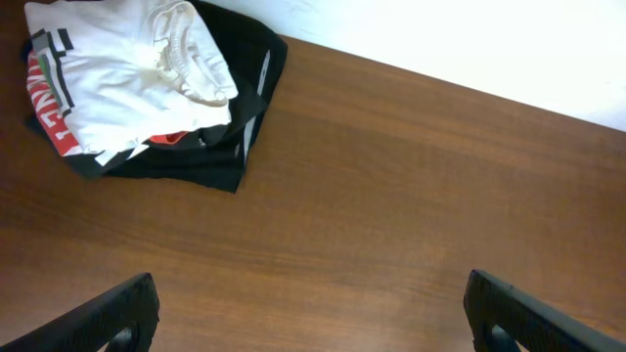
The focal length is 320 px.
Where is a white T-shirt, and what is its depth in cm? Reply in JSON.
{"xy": [135, 67], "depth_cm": 40.3}
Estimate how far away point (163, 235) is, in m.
0.471
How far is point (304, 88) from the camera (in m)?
0.578
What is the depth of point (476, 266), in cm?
55.9
